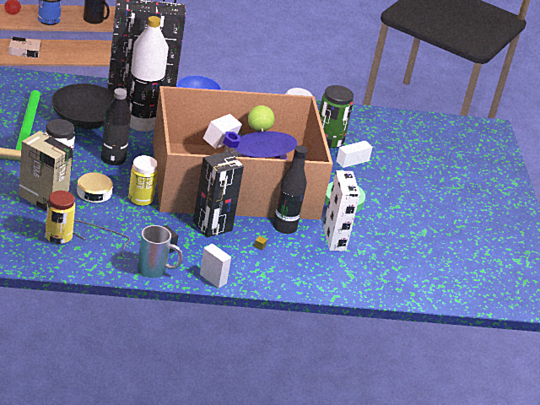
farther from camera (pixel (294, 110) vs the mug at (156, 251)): pixel (294, 110)
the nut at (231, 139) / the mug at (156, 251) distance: 1.4ft
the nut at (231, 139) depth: 11.0ft
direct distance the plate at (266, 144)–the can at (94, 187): 1.5ft
